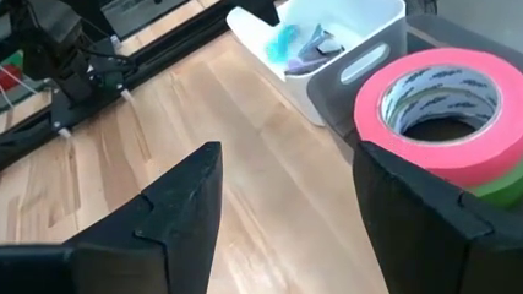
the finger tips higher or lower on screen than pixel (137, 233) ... higher
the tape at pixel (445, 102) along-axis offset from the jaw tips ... 8 in
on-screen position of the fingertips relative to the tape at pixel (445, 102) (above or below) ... below
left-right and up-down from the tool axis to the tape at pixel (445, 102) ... 6 in to the right and 3 in down
